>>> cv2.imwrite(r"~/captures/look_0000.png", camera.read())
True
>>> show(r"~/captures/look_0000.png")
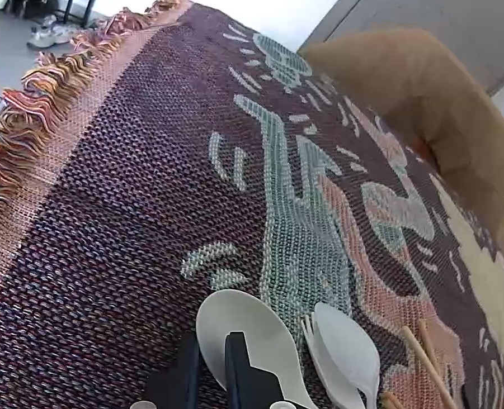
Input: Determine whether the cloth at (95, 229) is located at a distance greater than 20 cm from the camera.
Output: no
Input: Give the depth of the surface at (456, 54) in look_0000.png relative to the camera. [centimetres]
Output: 128.7 cm
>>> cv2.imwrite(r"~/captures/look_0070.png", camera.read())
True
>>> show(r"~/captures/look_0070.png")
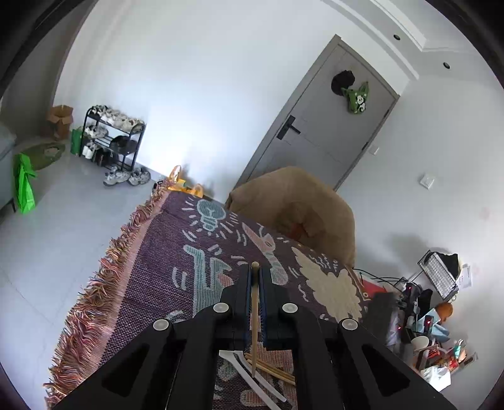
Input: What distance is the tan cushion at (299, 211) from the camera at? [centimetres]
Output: 73.3 cm
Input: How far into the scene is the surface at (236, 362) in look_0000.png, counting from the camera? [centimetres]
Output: 9.6 cm
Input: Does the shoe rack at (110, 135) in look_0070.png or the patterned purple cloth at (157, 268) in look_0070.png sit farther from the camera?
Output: the shoe rack
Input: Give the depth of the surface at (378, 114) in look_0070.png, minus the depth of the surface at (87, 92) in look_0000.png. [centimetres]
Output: 114.9 cm
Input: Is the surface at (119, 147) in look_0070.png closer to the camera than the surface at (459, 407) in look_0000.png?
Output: no
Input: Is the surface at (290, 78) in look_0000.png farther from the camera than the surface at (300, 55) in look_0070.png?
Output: no
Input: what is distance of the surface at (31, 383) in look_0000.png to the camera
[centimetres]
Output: 7.6 cm
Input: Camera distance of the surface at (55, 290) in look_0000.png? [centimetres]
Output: 9.7 cm
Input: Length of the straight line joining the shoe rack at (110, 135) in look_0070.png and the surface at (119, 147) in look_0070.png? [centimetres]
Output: 30.4 cm
